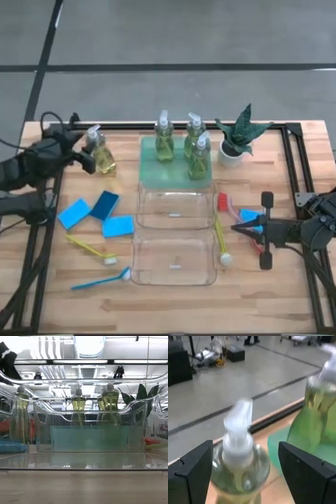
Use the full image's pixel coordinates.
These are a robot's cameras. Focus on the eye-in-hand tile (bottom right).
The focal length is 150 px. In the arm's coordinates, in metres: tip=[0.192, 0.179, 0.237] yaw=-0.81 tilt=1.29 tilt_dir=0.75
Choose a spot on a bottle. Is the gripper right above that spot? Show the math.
Bottle: pixel (239, 471)
Where the gripper would land: (245, 467)
Offset right in the picture ≈ -0.005 m
Offset up in the picture ≈ 0.001 m
Picture right, in the arm's axes = (cos(yaw), sin(yaw)) = (cos(-0.81), sin(-0.81)) = (0.689, -0.724)
Picture up, in the arm's axes = (-sin(yaw), cos(yaw)) = (0.724, 0.689)
Move = offset right * picture right + offset up * picture up = -0.005 * (0.689, -0.724) + 0.001 * (0.724, 0.689) = (-0.003, 0.004) m
New position = tip + move = (0.192, 0.179) + (-0.003, 0.004) = (0.189, 0.183) m
Distance to move = sqrt((-0.003)^2 + 0.004^2) = 0.005 m
Lined up (within 0.02 m)? 0.005 < 0.02, so yes
